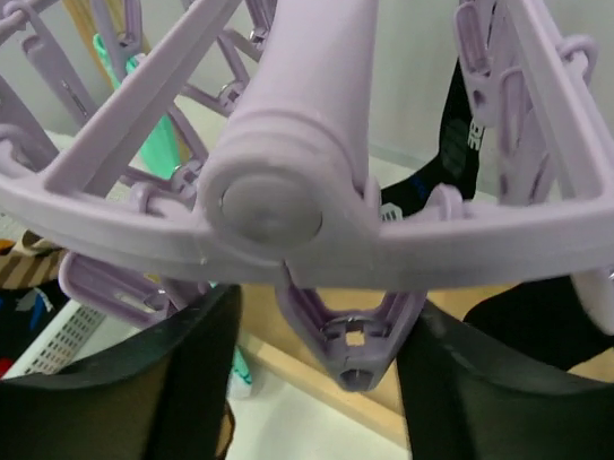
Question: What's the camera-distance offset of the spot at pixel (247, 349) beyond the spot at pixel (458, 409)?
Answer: About 392 mm

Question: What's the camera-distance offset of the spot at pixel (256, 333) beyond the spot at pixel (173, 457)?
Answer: About 444 mm

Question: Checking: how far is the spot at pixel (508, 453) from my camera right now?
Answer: About 60 mm

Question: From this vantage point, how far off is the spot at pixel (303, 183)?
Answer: About 72 mm

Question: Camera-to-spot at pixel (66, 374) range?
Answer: About 73 mm

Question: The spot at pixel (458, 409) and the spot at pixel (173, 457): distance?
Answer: About 53 mm

